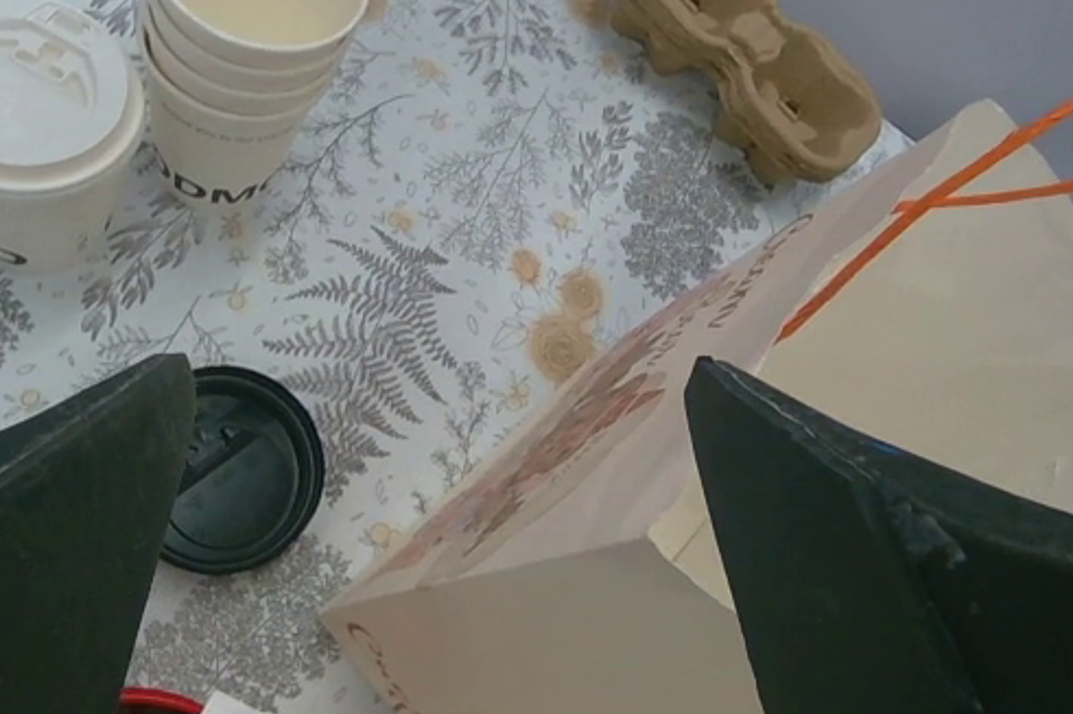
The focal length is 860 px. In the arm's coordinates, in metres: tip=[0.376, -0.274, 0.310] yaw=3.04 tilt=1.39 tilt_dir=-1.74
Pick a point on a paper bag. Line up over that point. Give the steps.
Paper bag: pixel (549, 632)
Spot straight below the gripper: (231, 601)
Offset right in the image ≈ 0.063 m
Offset up in the image ≈ -0.030 m
Image right, in the arm's axes = (cos(yaw), sin(yaw)) = (cos(3.04), sin(3.04)) = (-0.995, 0.101)
Image up, in the arm's axes = (-sin(yaw), cos(yaw)) = (-0.101, -0.995)
Move = offset right * image right + offset up * image up = 0.063 * (-0.995, 0.101) + (-0.030) * (-0.101, -0.995) = (-0.060, 0.036) m
New position = tip + move = (0.376, -0.274) + (-0.060, 0.036) = (0.316, -0.238) m
Distance to move = sqrt((-0.060)^2 + 0.036^2) = 0.070 m
Lined up before the move (within 0.02 m)? 0.070 >= 0.02, so no
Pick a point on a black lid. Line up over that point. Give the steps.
Black lid: pixel (254, 468)
Spot straight below the gripper: (231, 601)
Offset right in the image ≈ 0.001 m
Offset up in the image ≈ 0.056 m
Image right, in the arm's axes = (cos(yaw), sin(yaw)) = (cos(3.04), sin(3.04)) = (-0.995, 0.101)
Image up, in the arm's axes = (-sin(yaw), cos(yaw)) = (-0.101, -0.995)
Move = offset right * image right + offset up * image up = 0.001 * (-0.995, 0.101) + 0.056 * (-0.101, -0.995) = (-0.007, -0.056) m
New position = tip + move = (0.376, -0.274) + (-0.007, -0.056) = (0.369, -0.330) m
Distance to move = sqrt((-0.007)^2 + (-0.056)^2) = 0.056 m
Lined up before the move (within 0.02 m)? 0.056 >= 0.02, so no
